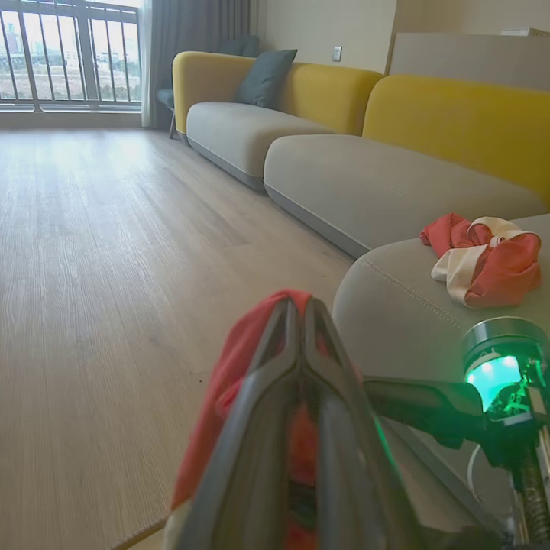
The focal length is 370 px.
Prompt: Am I right that the garment near (488, 270) is wider than 0.1 meters?
Response: Yep

